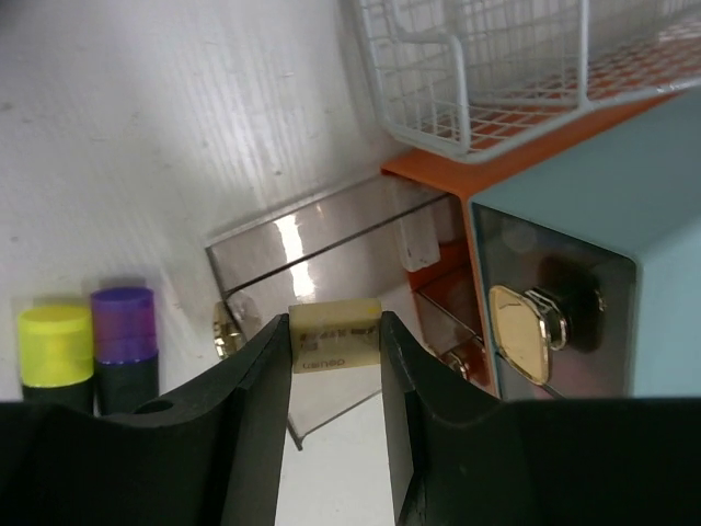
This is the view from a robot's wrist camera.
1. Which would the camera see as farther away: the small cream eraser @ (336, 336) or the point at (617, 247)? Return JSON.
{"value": "small cream eraser @ (336, 336)"}
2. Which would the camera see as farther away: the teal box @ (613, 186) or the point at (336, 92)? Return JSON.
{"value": "point at (336, 92)"}
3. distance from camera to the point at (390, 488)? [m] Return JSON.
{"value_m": 0.339}
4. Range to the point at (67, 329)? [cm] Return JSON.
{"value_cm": 18.2}
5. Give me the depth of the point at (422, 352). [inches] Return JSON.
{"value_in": 4.1}
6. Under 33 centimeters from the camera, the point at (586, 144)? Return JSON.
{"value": true}
